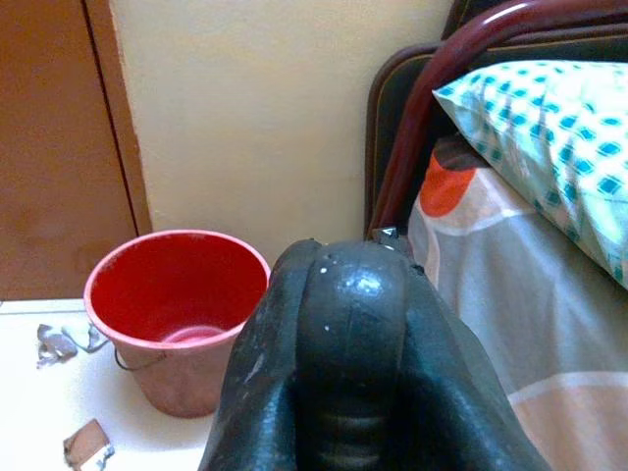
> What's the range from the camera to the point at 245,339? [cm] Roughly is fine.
7 cm
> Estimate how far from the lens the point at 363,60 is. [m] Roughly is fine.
0.67 m
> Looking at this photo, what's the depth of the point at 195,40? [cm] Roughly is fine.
63 cm
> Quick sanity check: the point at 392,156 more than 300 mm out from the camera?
yes
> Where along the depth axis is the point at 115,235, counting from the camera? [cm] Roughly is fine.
85 cm
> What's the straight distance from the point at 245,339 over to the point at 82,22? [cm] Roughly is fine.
70 cm
